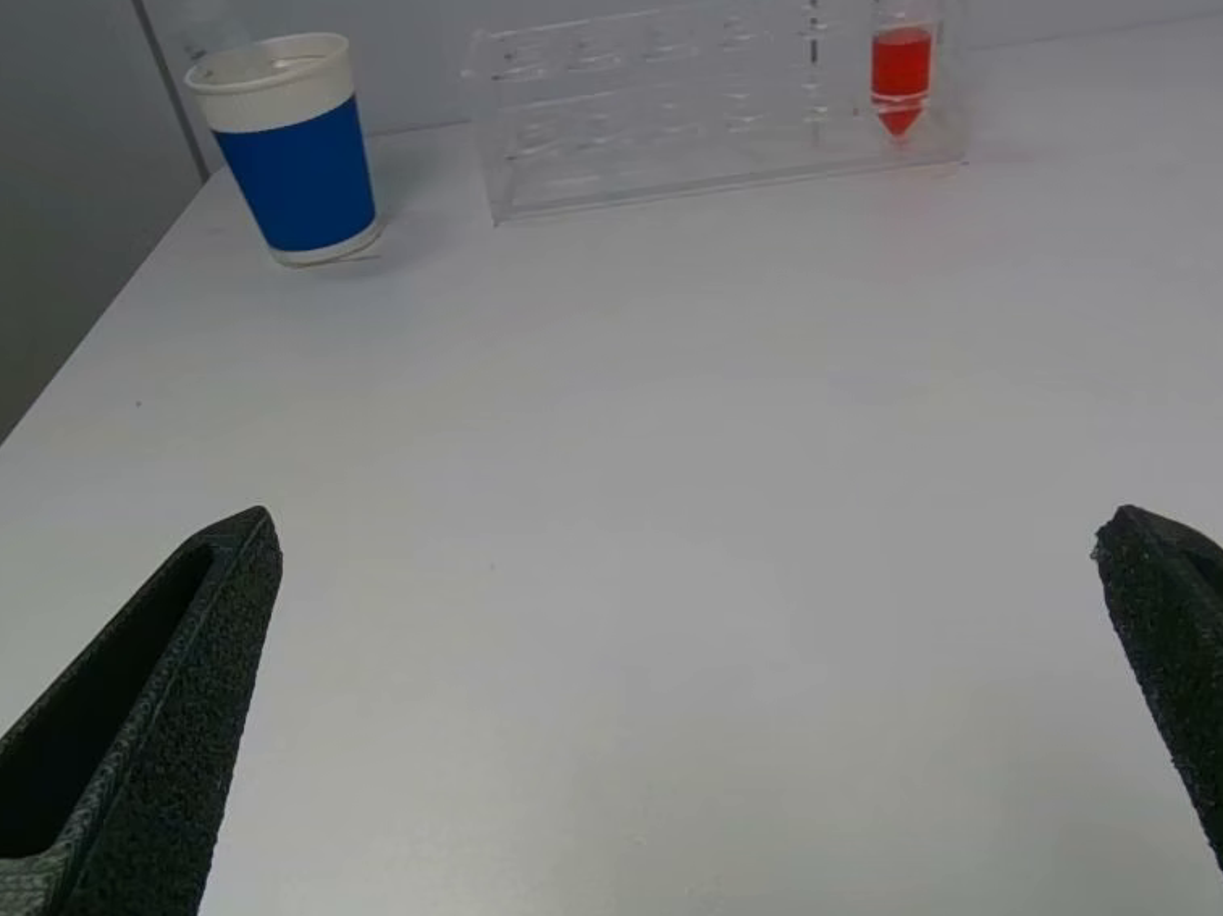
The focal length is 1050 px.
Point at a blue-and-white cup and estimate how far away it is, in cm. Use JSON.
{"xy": [272, 86], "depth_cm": 47.0}
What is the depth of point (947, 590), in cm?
29.5
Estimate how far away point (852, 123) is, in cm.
53.3
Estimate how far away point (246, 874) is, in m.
0.257
